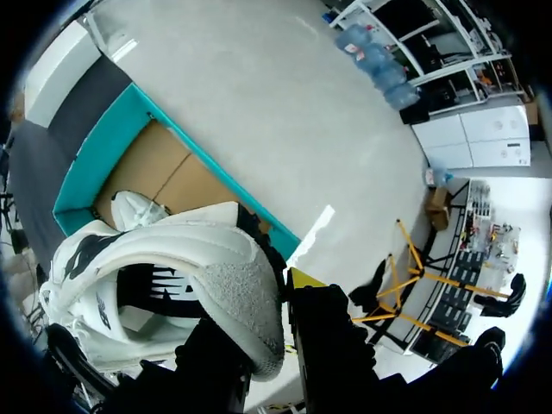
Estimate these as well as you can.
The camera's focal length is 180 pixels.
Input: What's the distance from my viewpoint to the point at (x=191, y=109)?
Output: From the viewpoint of this photo, the point at (x=191, y=109) is 1029mm away.
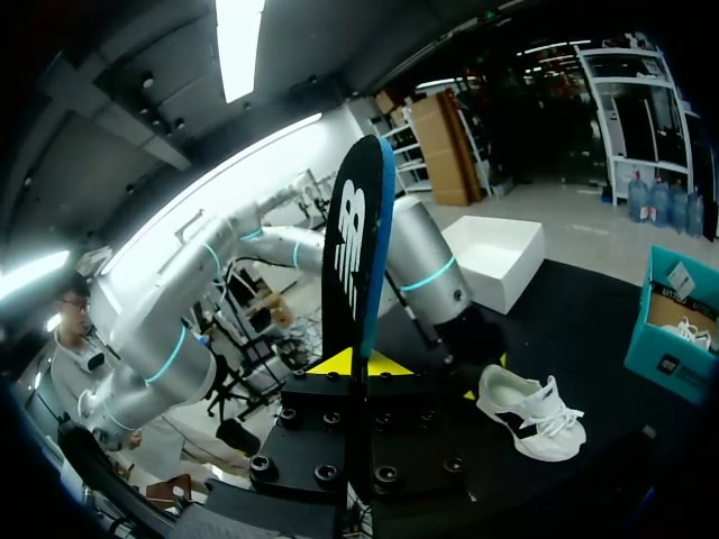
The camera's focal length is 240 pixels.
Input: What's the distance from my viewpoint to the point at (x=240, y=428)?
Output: From the viewpoint of this photo, the point at (x=240, y=428) is 1283mm away.
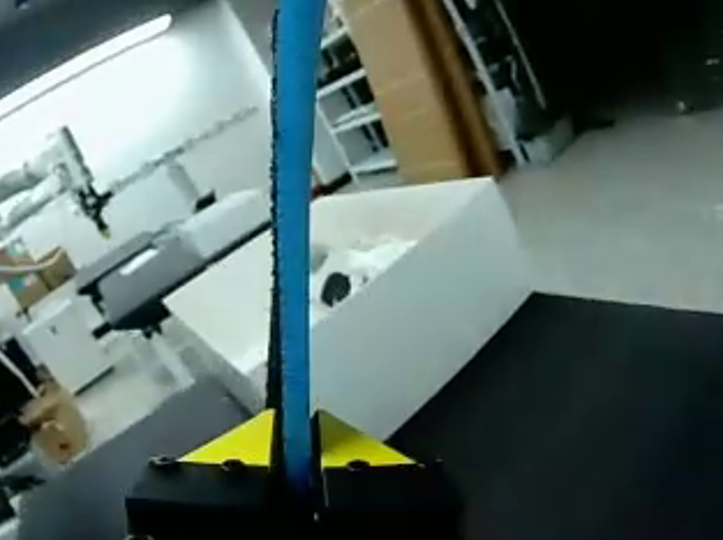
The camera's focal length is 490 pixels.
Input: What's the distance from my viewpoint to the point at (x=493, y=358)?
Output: From the viewpoint of this photo, the point at (x=493, y=358) is 463mm away.
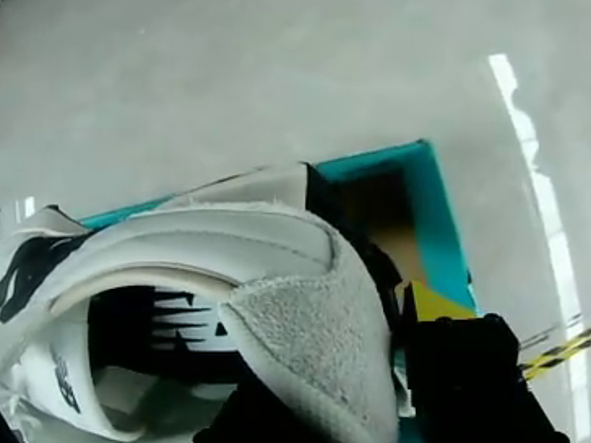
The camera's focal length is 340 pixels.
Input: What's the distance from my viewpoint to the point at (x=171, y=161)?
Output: From the viewpoint of this photo, the point at (x=171, y=161) is 1286mm away.
